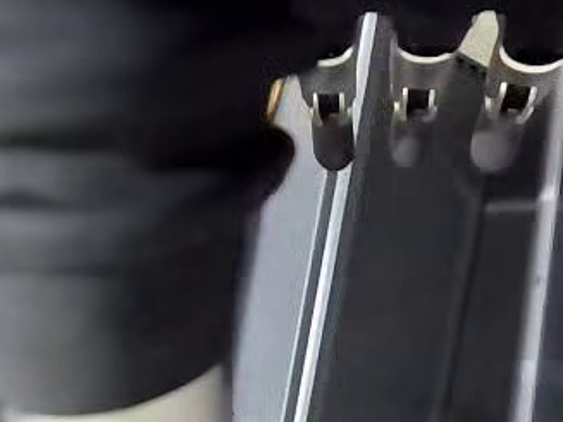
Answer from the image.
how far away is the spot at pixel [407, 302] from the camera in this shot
Roughly 0.576 m
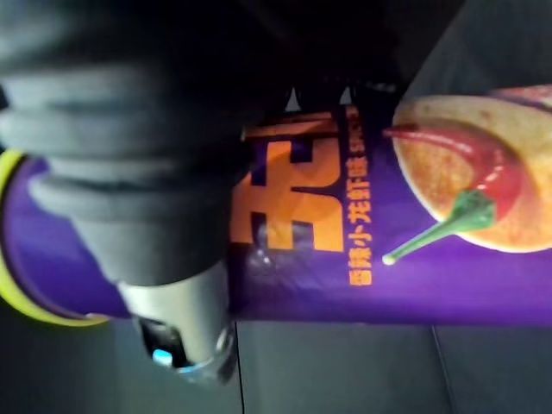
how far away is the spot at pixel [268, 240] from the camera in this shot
Roughly 0.074 m
